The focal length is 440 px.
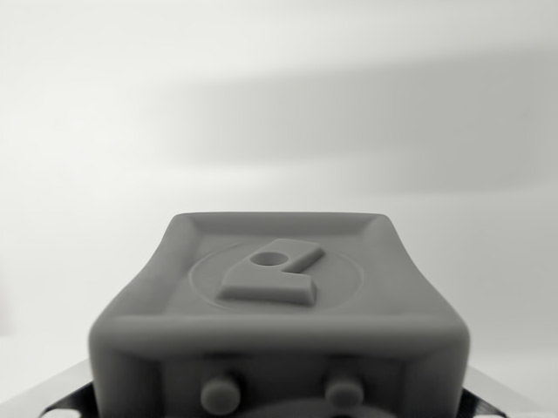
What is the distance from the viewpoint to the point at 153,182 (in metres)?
0.251

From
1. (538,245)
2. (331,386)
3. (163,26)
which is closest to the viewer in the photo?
(331,386)

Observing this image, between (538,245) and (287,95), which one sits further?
(538,245)

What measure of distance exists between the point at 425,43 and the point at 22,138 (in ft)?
0.728

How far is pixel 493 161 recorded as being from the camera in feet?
0.811

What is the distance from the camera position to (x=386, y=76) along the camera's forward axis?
0.770ft

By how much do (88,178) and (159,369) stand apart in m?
0.208

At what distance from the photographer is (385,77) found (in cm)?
23.5

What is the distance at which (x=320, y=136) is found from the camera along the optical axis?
244 millimetres

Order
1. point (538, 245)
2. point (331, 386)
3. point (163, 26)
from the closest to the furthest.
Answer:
point (331, 386) < point (163, 26) < point (538, 245)

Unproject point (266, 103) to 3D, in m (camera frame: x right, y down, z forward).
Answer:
(-0.011, -0.058, 0.239)

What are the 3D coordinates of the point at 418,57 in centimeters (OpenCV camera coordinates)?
(6.9, -8.0, 23.2)

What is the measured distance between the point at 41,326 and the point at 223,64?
19.7 cm

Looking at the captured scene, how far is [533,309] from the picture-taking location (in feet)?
0.896

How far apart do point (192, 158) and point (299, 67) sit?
7.7 centimetres

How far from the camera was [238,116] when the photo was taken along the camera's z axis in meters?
0.241

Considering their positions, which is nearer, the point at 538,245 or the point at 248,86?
the point at 248,86

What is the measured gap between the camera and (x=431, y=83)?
23.6 cm

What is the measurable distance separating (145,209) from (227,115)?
0.238 feet

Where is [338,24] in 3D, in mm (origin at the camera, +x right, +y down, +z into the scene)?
(27, -95, 228)

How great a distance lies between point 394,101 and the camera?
0.782 feet

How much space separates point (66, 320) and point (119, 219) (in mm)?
77

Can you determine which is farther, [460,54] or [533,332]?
[533,332]
